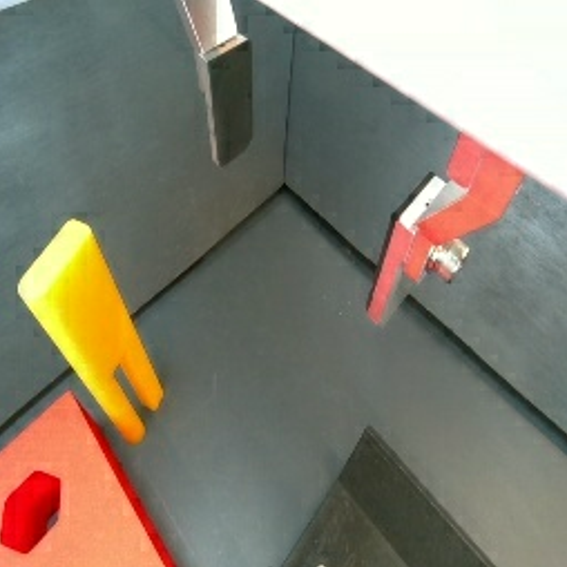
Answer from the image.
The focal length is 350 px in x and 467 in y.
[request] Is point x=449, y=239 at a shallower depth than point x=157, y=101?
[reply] yes
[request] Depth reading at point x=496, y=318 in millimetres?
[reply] 302mm
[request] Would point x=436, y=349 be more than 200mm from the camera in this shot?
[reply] yes
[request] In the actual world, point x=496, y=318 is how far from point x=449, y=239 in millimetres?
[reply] 246mm
